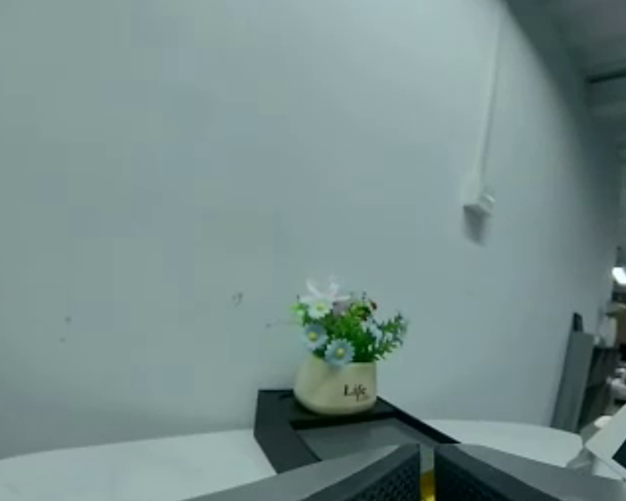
(1) Could you estimate how far the point at (504, 307) is from the camera? A rough figure will do.
Solution: 32 inches
(2) What's the range from the camera to the point at (587, 226)? A rough figure will do.
Solution: 47 inches
(3) How far would I have to move to get from the point at (587, 226) to the point at (369, 274) in a straight line? A rough figure will do.
Solution: 59 inches
